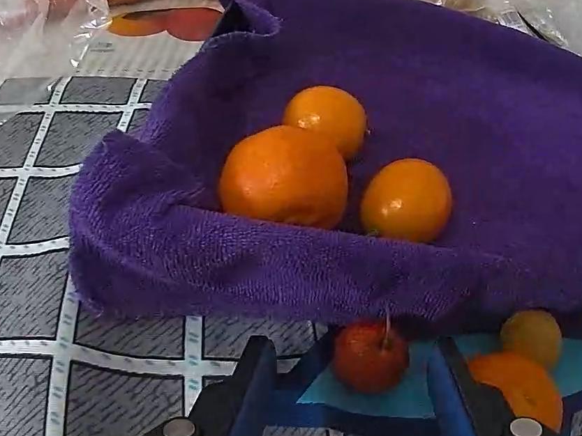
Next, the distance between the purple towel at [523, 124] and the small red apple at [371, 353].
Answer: 19.0 centimeters or so.
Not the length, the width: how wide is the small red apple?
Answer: Around 2.2 centimeters across.
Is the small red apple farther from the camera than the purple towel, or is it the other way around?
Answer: Farther: the purple towel
